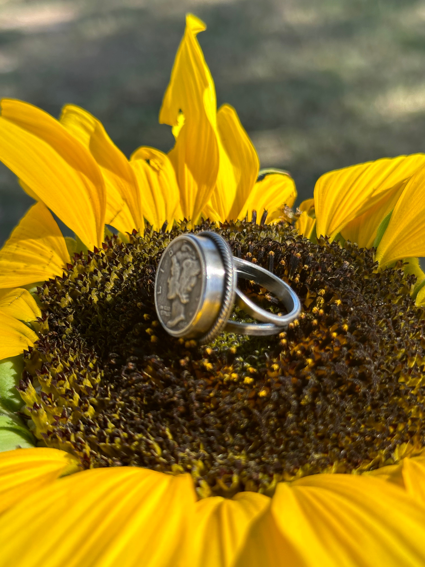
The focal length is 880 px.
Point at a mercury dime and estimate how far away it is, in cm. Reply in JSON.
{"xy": [179, 286], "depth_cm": 15.8}
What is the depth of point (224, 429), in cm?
14.7
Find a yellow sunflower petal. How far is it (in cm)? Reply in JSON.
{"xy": [195, 125], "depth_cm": 19.3}
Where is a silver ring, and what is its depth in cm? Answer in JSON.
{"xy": [214, 290], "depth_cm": 15.4}
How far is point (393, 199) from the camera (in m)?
0.187
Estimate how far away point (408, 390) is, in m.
0.152
